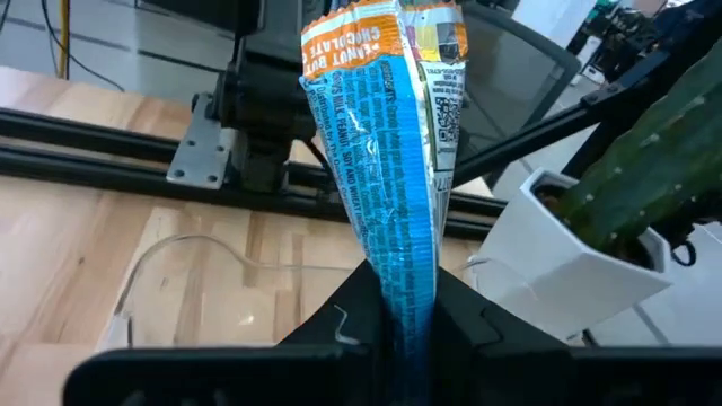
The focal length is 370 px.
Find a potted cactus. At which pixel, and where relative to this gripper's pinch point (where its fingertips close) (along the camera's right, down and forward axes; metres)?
(648, 152), offset (0.197, -0.058, 0.153)

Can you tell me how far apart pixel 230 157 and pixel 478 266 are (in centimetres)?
27.8

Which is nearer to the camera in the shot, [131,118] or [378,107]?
[378,107]

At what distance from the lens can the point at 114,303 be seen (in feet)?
0.857

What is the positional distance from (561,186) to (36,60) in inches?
95.04

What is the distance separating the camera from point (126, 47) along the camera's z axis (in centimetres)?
219.2

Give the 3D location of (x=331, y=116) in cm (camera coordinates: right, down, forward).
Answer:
(-0.7, -1.9, 7.6)

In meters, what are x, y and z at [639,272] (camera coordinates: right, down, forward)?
(0.203, 0.049, 0.268)

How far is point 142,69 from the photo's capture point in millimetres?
2069

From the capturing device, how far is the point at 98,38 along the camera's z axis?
2154 millimetres

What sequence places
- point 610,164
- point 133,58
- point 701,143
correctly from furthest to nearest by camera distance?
point 133,58, point 610,164, point 701,143

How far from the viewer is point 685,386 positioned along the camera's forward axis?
1.41 inches

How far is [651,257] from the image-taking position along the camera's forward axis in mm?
312

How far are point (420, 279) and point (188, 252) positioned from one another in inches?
11.31

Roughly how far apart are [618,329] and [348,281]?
7.009 feet

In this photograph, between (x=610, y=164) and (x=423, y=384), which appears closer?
(x=423, y=384)

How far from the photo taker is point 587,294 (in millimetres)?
289

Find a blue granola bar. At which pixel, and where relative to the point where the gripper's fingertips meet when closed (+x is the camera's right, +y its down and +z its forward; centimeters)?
[384, 169], offset (-0.6, -2.7, -3.5)

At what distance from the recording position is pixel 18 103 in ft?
1.227
